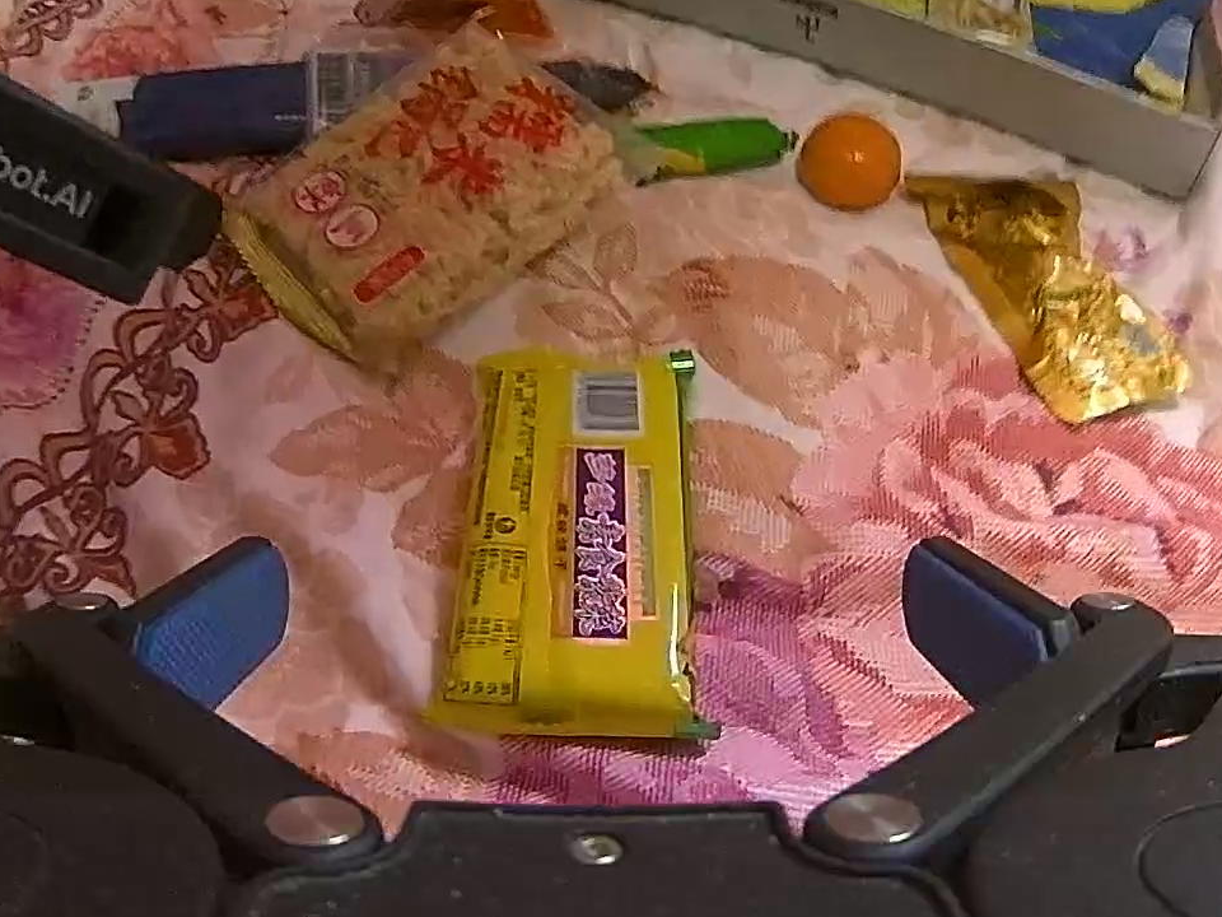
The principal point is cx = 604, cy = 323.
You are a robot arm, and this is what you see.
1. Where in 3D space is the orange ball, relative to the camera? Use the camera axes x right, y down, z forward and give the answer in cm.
[8.4, -5.0, 30.4]
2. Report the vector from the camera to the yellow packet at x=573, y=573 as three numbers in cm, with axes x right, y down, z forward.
[-0.5, 5.6, 20.3]
